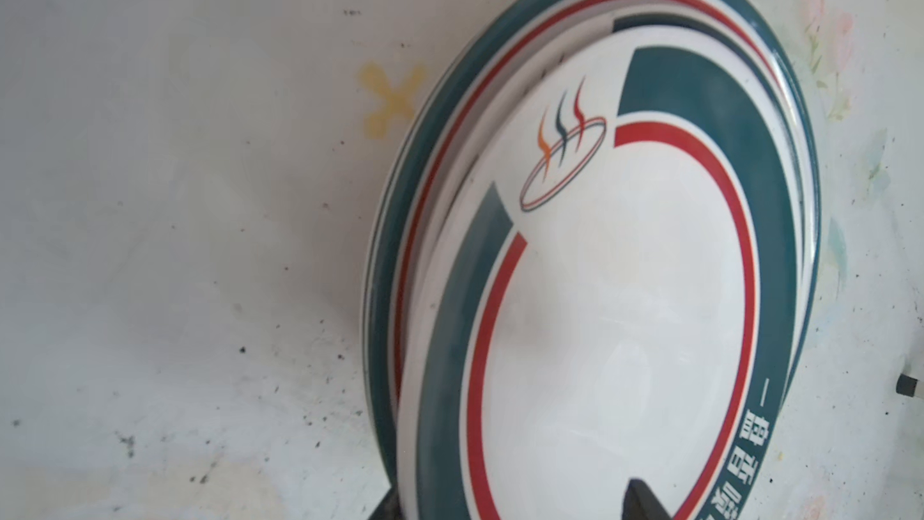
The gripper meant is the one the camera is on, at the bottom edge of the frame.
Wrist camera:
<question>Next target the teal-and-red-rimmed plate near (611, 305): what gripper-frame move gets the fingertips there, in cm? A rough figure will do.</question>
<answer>3 cm right, 1 cm up and 6 cm forward from the fingertips.</answer>
